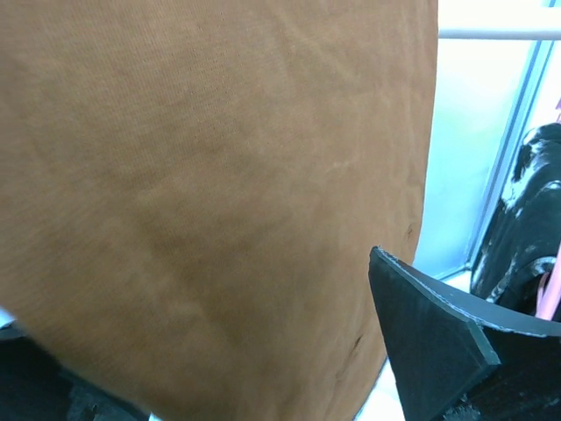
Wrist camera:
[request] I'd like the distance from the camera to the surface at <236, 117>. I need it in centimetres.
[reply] 10.3
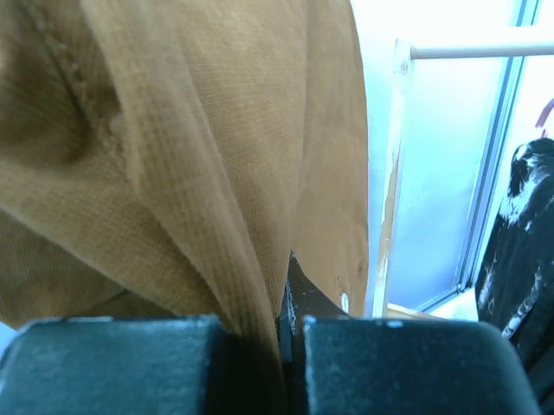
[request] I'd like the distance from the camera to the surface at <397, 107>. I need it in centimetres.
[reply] 40.7
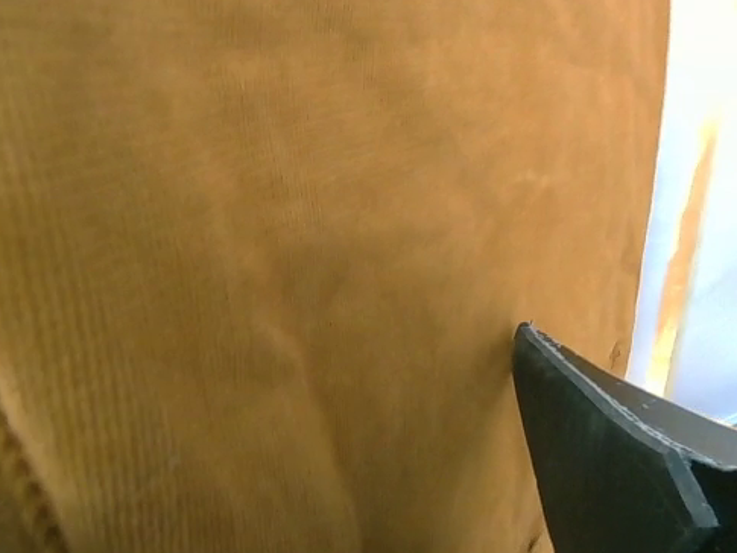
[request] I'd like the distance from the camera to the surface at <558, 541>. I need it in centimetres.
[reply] 11.5
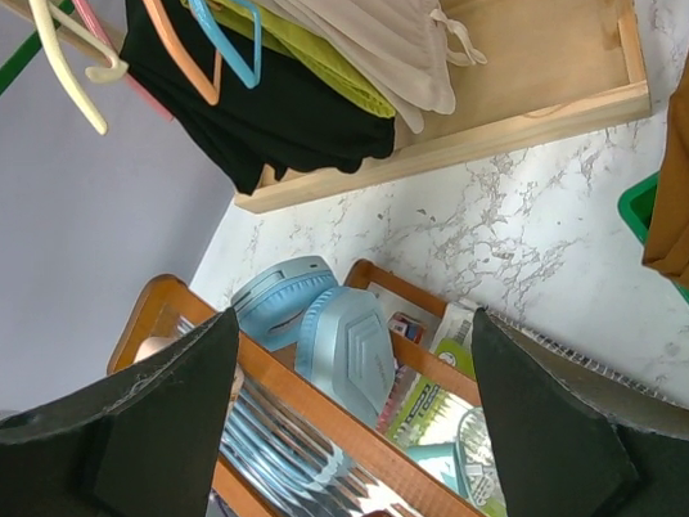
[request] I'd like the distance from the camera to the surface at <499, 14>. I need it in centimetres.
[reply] 65.2
